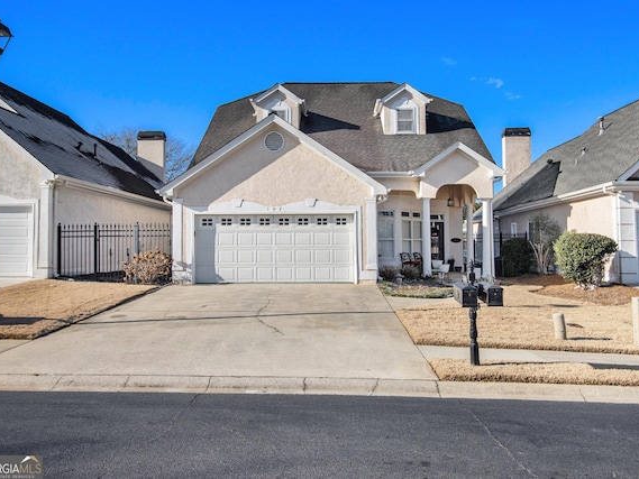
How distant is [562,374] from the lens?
18.3ft

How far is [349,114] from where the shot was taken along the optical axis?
18.8 meters

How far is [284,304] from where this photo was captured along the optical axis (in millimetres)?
10606

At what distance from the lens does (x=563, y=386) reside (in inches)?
212

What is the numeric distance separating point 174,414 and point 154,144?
75.3 feet

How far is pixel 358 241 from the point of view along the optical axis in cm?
1397

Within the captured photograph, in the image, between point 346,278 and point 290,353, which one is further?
point 346,278

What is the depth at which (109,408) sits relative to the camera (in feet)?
15.6

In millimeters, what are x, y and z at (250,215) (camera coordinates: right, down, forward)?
(-2261, -782, 14271)

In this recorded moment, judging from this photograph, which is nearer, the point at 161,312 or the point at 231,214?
the point at 161,312

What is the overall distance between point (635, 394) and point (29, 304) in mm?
12116

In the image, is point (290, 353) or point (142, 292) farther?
point (142, 292)

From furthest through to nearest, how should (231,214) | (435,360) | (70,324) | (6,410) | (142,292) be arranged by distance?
(231,214), (142,292), (70,324), (435,360), (6,410)

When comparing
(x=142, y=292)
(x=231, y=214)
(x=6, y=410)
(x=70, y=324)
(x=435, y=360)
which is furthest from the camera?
(x=231, y=214)

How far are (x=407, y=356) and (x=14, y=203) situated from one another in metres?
13.8

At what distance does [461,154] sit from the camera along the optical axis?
603 inches

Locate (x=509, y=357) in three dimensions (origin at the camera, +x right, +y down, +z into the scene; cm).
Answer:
(291, 181, 650)

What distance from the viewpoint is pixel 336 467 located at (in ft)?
11.3

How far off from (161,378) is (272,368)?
1462 millimetres

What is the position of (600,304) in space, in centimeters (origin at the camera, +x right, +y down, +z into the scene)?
(754, 175, 1133)

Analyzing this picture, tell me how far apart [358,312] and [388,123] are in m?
10.3

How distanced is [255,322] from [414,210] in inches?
400

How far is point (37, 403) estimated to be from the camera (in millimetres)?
4950
